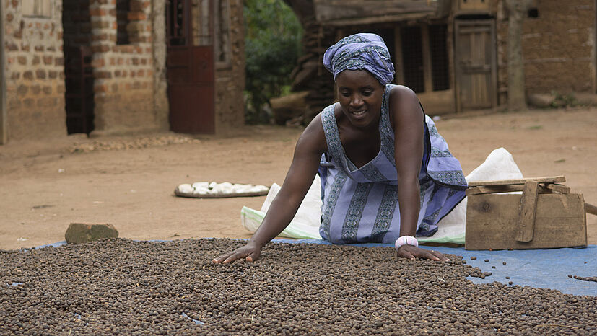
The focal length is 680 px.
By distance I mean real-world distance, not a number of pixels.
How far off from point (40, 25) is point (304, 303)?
755cm

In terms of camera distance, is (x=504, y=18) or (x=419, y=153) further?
(x=504, y=18)

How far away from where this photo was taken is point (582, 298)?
264 centimetres

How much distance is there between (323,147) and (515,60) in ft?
34.2

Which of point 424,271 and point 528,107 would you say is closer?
point 424,271

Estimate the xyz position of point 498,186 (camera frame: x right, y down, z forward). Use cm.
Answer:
(105, 10, 358)

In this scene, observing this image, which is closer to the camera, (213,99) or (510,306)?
(510,306)

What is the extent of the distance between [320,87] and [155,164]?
694cm

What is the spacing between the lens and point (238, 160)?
8516mm

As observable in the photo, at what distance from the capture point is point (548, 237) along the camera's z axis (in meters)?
3.44

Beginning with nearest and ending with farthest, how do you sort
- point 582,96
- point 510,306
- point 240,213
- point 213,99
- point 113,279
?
point 510,306 < point 113,279 < point 240,213 < point 213,99 < point 582,96

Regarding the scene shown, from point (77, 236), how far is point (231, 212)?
1.41 m

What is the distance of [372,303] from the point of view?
2.66m

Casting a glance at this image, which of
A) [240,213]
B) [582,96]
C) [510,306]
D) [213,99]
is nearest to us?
[510,306]

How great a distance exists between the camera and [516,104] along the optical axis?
43.2 ft

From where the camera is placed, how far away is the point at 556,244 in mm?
3428

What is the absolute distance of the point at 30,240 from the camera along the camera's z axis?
4207 mm

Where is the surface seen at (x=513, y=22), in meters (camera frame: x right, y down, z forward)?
(3.99, -2.70, 12.68)

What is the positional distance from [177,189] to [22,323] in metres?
3.48

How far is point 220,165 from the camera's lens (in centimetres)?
811

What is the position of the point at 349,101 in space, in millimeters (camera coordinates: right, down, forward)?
(236, -311, 3186)

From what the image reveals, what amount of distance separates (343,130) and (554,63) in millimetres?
11290

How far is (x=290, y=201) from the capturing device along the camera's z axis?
3410 millimetres
